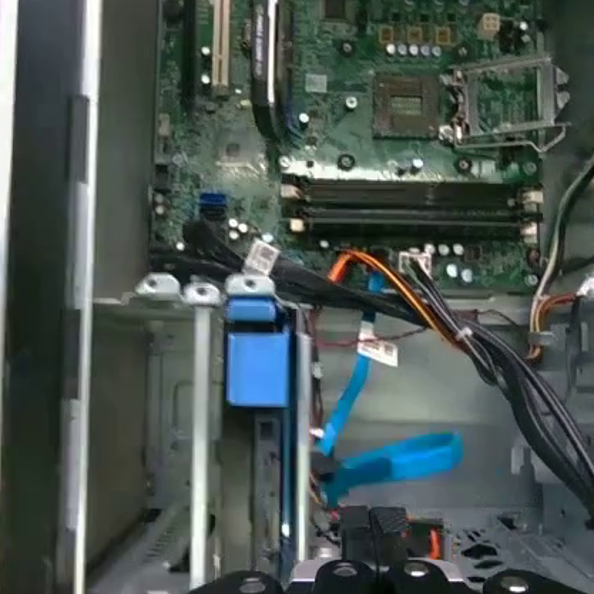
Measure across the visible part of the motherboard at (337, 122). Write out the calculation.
Physical size ≈ 24.8 cm
Edges: (158, 115), (563, 132)
Size in pixels = √((563 − 158)² + (132 − 115)²) = 405 px
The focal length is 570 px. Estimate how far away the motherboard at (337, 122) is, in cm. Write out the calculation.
Distance = focal length × physical size / size in pixels = 570 × 24.8 / 405 = 34.9 cm
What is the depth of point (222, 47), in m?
0.342
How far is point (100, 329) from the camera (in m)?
0.272
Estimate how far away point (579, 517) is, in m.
0.311
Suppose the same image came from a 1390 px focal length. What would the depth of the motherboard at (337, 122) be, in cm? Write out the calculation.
Distance = focal length × physical size / size in pixels = 1390 × 24.8 / 405 = 85.1 cm
